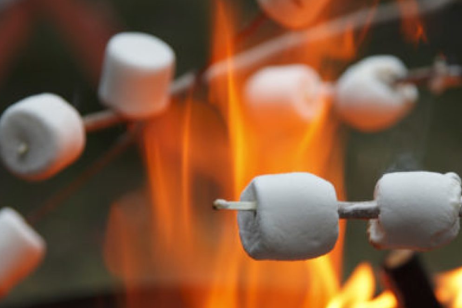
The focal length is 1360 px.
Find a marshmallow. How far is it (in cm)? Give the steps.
Position in the image: (289, 217)
Opposite edges: (239, 225), (337, 209)
Size in the image = √((337 - 239)² + (225 - 209)²) = 99 px
Physical size ≈ 3.0 cm
Distance = focal length · physical size / size in the image = 1360 · 3.0 / 99 = 41.2 cm
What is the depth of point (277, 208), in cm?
41.0
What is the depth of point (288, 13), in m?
0.514
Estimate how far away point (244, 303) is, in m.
0.610
